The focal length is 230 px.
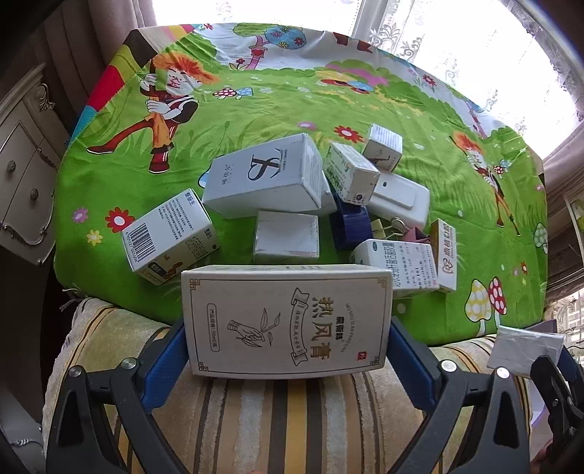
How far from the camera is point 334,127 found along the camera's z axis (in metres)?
0.265

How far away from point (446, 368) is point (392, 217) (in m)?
0.164

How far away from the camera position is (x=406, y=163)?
258 millimetres

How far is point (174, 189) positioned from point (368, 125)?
278 millimetres

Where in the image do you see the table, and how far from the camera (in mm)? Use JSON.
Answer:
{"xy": [255, 106], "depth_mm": 266}

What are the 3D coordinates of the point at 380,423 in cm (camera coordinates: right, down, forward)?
(5.3, 9.7, 9.2)

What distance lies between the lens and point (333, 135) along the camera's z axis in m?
0.257

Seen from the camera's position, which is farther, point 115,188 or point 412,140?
point 412,140

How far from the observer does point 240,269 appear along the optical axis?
0.321ft

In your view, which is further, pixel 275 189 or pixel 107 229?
pixel 107 229

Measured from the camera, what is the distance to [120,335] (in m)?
0.115

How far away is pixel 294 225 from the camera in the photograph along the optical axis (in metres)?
0.156

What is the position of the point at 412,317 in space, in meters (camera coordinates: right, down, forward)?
(0.117, 0.062, 0.183)

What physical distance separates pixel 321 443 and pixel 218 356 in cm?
7.1

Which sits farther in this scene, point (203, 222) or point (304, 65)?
point (304, 65)

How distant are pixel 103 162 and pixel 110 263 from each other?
12.0cm

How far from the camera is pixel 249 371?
0.089 meters

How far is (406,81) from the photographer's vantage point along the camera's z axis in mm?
363
